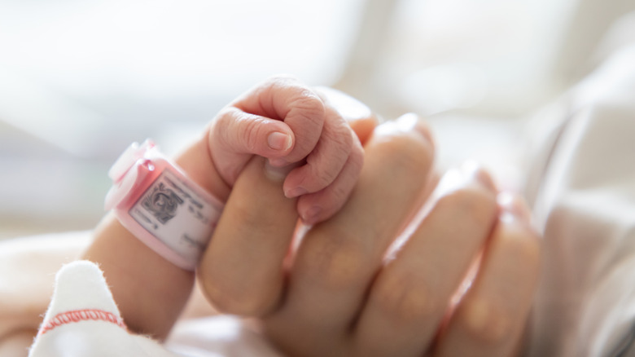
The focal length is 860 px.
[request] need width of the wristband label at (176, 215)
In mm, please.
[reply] 26 millimeters
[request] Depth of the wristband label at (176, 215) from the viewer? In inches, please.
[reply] 10.6 inches
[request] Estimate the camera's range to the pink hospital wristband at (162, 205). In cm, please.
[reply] 26.8 centimeters
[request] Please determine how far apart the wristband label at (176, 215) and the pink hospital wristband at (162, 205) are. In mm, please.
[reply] 5 millimeters
